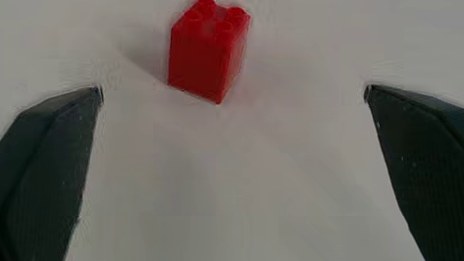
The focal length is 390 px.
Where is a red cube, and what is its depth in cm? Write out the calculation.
Pixel: (208, 49)
Endpoints: (189, 93), (221, 5)
Apparent size = √((221 - 189)² + (93 - 5)²) = 94 px
True size ≈ 4.8 cm
Distance = focal length × true size / apparent size = 390 × 4.8 / 94 = 19.9 cm
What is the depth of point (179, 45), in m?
0.188
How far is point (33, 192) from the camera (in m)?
0.064
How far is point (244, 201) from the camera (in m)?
0.155
